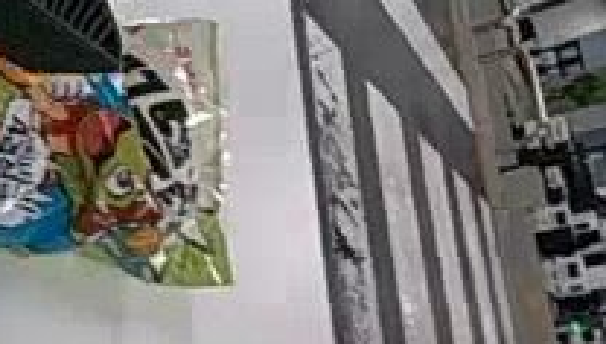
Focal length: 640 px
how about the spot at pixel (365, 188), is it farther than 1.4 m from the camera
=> Yes.
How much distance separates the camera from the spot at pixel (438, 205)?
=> 4.38 m.
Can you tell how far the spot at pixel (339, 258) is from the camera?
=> 2.59 m.
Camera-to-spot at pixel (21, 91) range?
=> 0.27 m.
